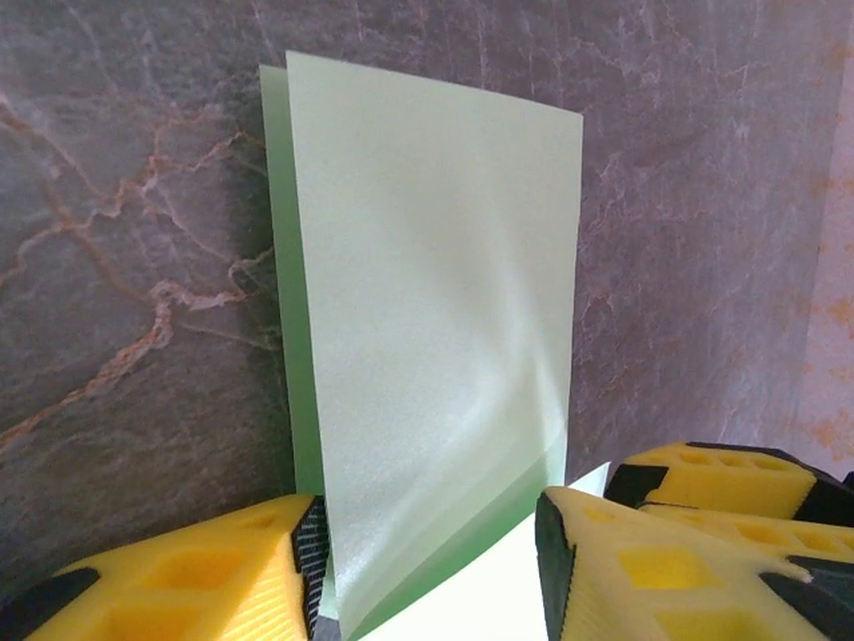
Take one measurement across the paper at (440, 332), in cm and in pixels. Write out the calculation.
True size ≈ 10.4 cm
Edge pixels: (419, 78), (460, 567)
Apparent size = √((460 − 419)² + (567 − 78)²) = 491 px
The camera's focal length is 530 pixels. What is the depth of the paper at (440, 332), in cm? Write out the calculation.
Distance from the camera = focal length × true size / apparent size = 530 × 10.4 / 491 = 11.2 cm
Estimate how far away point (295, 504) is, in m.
0.09
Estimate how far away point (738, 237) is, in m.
0.30
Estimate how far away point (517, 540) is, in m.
0.16
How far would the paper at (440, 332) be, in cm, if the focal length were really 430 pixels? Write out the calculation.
Distance from the camera = focal length × true size / apparent size = 430 × 10.4 / 491 = 9.1 cm
